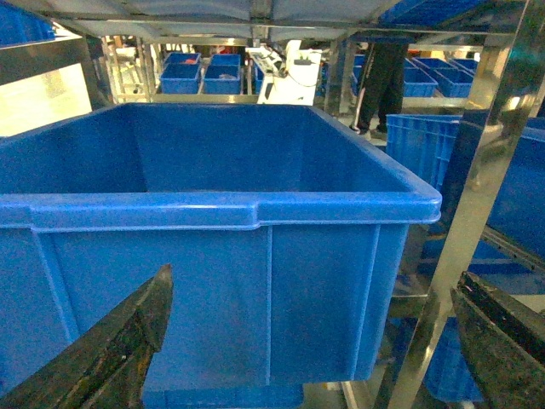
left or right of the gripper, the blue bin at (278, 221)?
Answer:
left
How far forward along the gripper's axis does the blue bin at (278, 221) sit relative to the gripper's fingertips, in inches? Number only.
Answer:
3.8
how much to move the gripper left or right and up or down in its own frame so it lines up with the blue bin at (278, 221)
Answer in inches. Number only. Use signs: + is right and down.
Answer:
(-0.4, 1.5)
